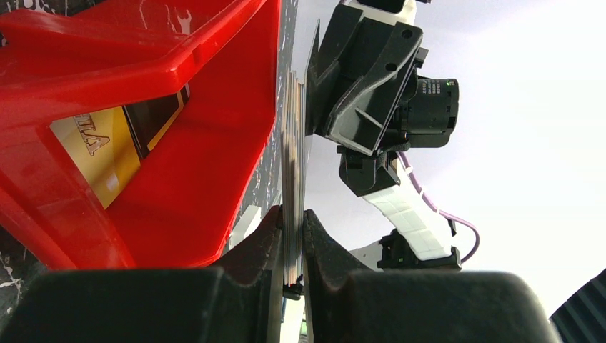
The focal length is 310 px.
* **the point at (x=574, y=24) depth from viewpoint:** 23.8 in
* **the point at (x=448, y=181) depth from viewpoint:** 32.2 in
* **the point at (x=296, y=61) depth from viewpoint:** 29.7 in
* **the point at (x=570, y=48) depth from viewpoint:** 24.6 in
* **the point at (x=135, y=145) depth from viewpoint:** 7.8 in
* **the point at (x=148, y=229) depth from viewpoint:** 7.1 in
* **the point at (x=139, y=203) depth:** 7.5 in
